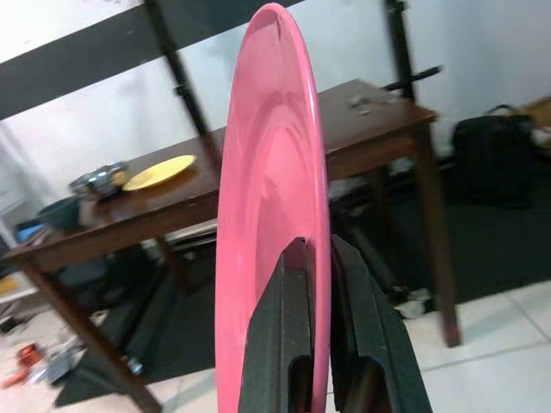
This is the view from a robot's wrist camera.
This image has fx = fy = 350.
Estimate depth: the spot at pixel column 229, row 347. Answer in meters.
Depth: 0.193 meters.
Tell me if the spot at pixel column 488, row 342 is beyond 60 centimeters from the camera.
yes
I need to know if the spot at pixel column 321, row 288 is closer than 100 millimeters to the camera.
yes
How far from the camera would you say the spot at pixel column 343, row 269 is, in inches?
Depth: 3.2 inches.
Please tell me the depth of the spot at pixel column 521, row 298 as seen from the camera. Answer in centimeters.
I'd estimate 99.6 centimeters.
